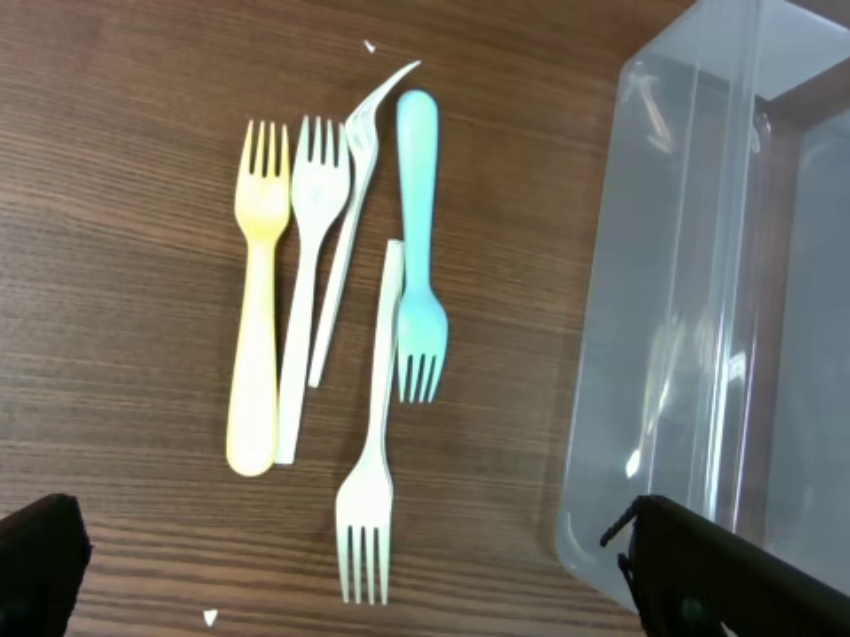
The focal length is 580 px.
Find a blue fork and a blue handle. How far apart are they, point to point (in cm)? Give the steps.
Blue fork: at (424, 328), depth ≈ 27.4 cm
Blue handle: at (417, 103), depth ≈ 29.2 cm
Gap in the image plane ≈ 11.4 cm
Depth gap = 29.2 − 27.4 = 1.8 cm
Distance = √(gap in the image plane² + depth gap²) = √(11.4² + 1.8²) = 11.5 cm
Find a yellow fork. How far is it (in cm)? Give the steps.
Location: (262, 177)
Edges: (252, 475), (265, 135)
Size in the image = √((265 − 252)² + (475 − 135)²) = 340 px
Real size ≈ 15.9 cm
Depth = focal length × real size ÷ size in the image = 580 × 15.9 ÷ 340 = 27.1 cm
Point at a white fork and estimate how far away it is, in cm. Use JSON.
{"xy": [365, 496], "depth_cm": 26.3}
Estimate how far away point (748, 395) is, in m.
0.33
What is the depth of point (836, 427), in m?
0.35
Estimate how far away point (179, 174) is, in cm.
26.4
